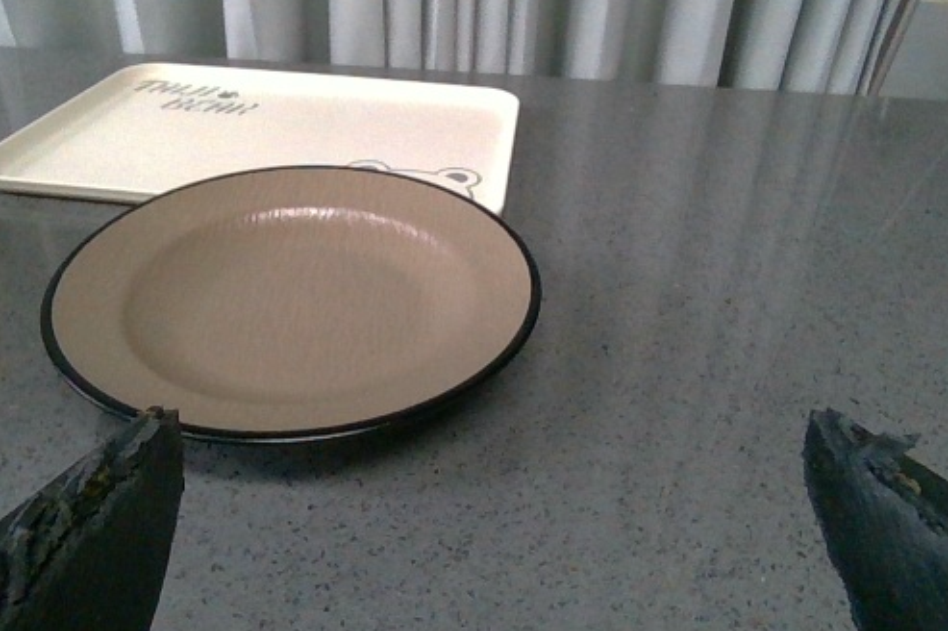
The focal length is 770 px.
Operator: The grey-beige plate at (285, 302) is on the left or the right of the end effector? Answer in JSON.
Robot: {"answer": "left"}
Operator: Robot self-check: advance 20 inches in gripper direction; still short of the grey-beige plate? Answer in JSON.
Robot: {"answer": false}
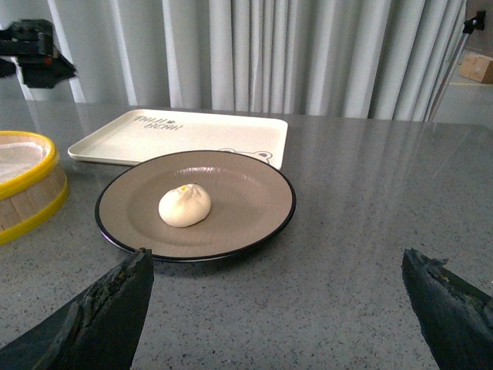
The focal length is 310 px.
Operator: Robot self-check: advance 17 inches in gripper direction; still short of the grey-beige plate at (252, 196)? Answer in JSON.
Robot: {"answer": false}
